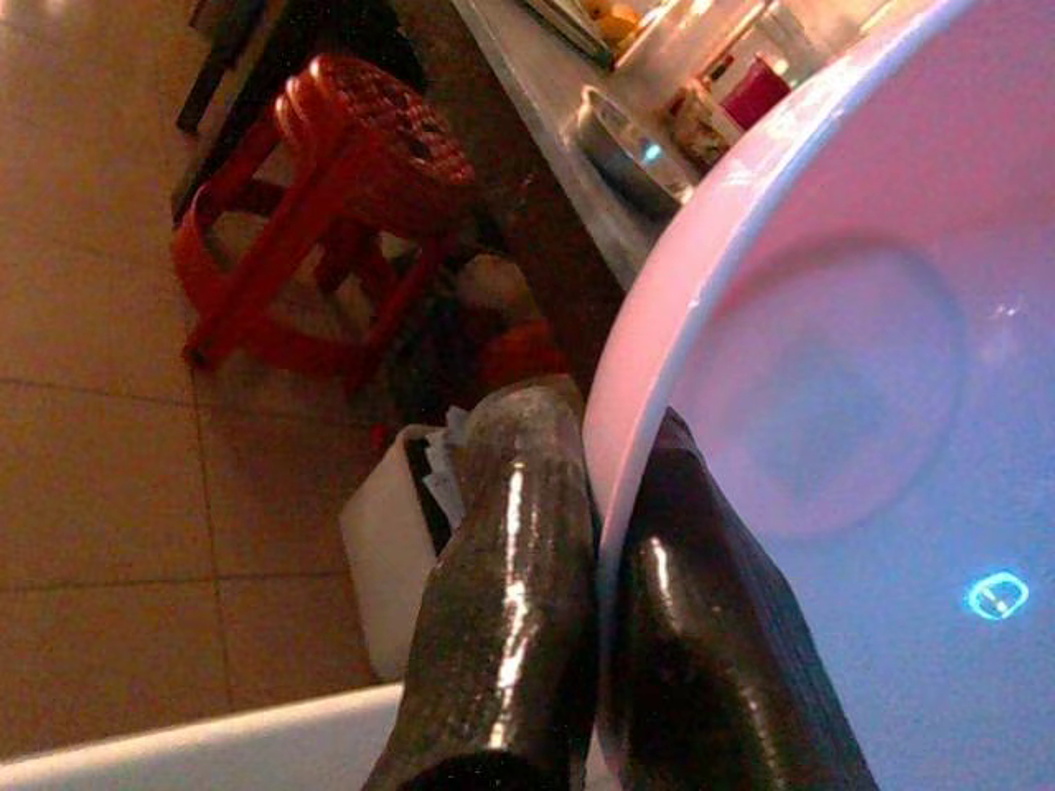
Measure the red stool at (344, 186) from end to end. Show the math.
Physical size ≈ 46.0 cm
Endpoints: (244, 347), (407, 87)
Size in pixels = √((407 - 244)² + (347 - 87)²) = 307 px
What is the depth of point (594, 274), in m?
0.468
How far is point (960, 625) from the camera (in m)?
0.140
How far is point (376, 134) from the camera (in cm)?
86.6
